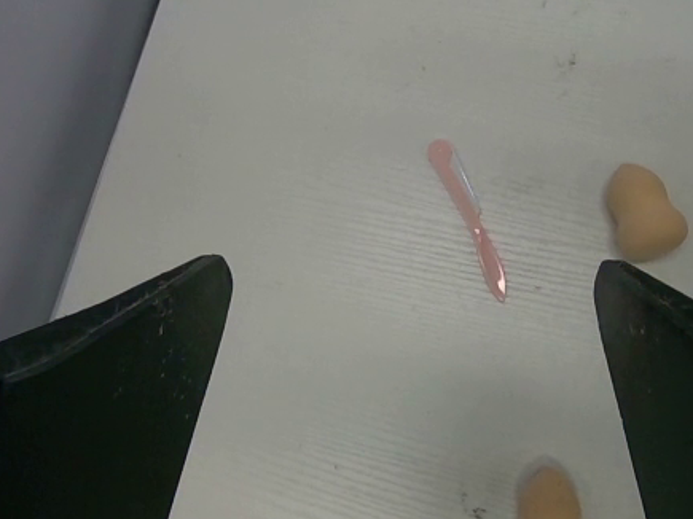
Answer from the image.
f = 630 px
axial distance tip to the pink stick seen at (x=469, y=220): 15 cm
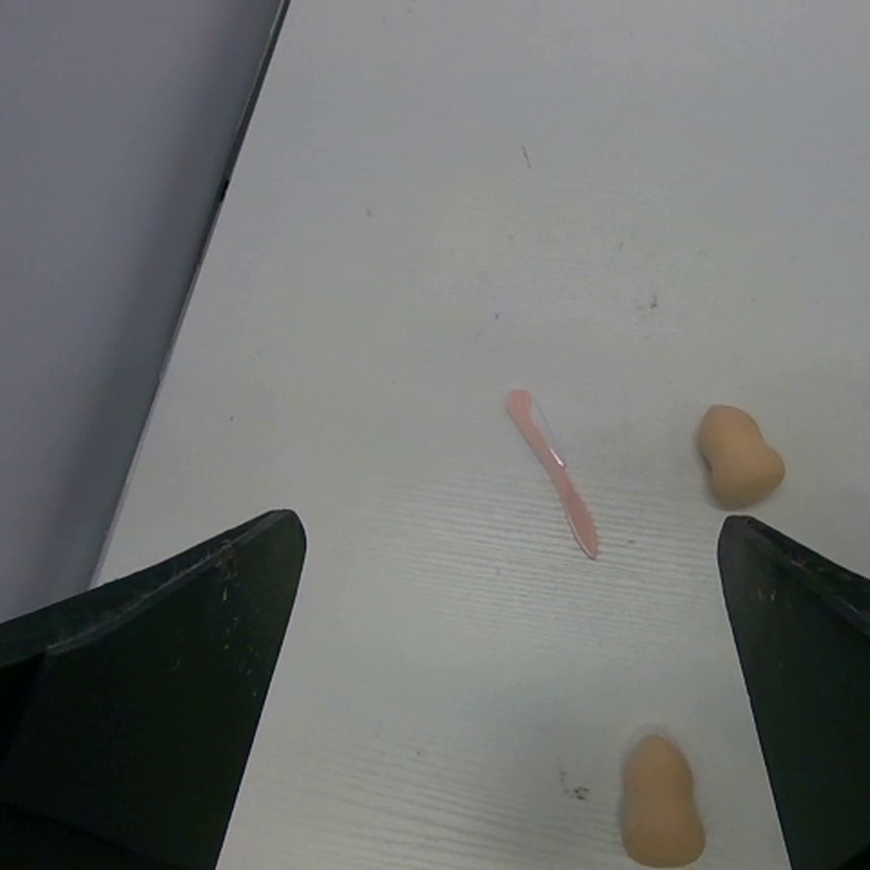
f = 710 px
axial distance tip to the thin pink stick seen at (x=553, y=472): 16 cm
